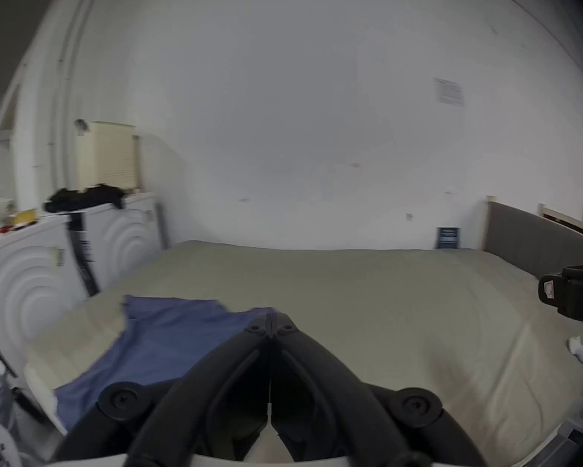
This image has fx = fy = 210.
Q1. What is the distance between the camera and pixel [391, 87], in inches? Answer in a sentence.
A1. From the lens, pixel [391, 87] is about 36.7 in away.

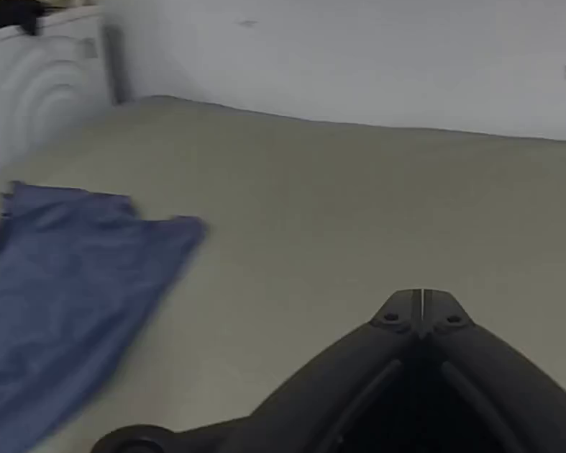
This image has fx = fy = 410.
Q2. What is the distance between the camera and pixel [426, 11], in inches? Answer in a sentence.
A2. From the lens, pixel [426, 11] is about 36.4 in away.

